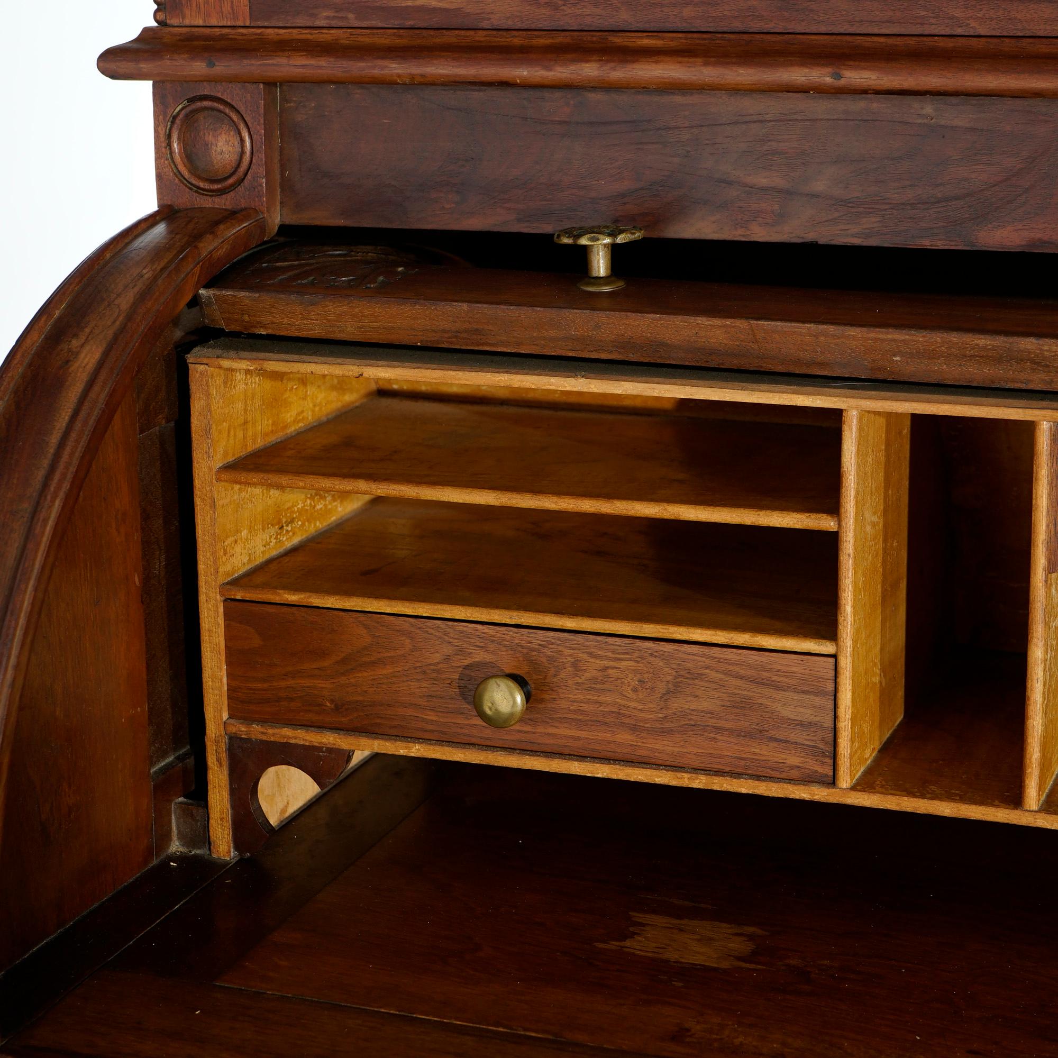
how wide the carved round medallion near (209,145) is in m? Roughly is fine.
0.05
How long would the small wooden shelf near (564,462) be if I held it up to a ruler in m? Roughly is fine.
0.30
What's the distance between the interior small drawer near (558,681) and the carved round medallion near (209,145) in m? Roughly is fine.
0.30
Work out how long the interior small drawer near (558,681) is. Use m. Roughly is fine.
0.28
